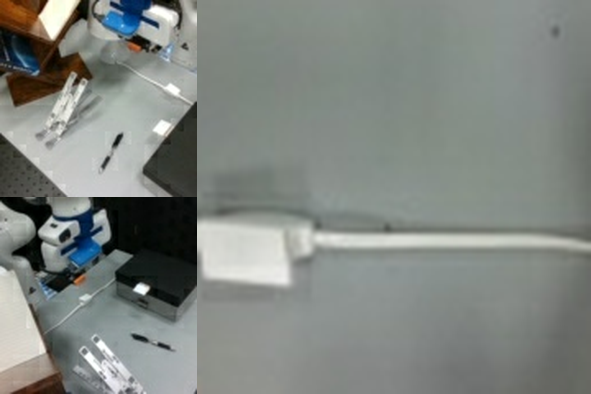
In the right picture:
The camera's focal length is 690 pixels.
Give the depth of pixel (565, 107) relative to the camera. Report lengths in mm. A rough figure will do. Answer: 325 millimetres
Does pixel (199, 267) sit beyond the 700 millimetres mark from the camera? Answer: No
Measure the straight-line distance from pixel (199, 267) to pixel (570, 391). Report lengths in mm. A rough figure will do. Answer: 212 millimetres
